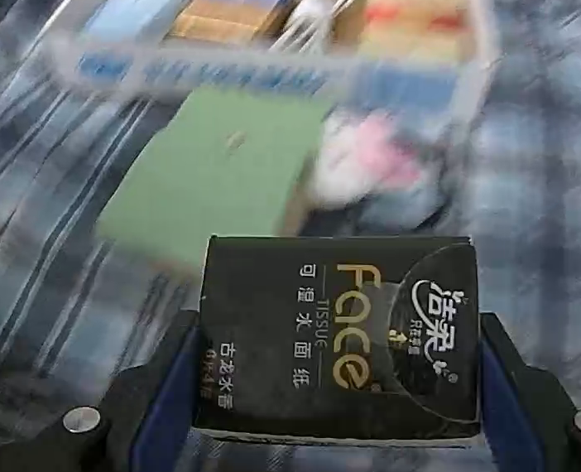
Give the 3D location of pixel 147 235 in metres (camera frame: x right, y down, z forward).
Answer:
(-0.054, 0.000, 0.189)

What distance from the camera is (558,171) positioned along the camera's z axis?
0.228m

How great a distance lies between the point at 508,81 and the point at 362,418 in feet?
0.779

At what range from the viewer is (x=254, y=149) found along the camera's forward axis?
0.213 m

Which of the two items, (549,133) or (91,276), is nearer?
(91,276)

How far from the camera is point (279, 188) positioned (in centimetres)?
20.0

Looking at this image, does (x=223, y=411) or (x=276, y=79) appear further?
(x=276, y=79)

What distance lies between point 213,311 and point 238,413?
24mm

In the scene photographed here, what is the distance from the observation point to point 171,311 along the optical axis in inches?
7.96

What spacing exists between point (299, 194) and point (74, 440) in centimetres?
14.8

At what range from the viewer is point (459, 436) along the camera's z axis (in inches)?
3.67

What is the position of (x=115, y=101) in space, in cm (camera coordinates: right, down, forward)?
(-9.9, -7.3, 26.6)

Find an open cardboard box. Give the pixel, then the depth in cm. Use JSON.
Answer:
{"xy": [250, 68], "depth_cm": 23.8}

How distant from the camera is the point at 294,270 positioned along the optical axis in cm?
11.6

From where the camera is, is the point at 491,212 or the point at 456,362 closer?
the point at 456,362

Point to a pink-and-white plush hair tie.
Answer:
(357, 159)

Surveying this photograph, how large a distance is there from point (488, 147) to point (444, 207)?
47 millimetres

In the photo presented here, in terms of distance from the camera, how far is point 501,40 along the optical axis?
287 millimetres

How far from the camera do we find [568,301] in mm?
190

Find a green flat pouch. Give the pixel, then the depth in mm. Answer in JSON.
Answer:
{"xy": [218, 167], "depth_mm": 208}
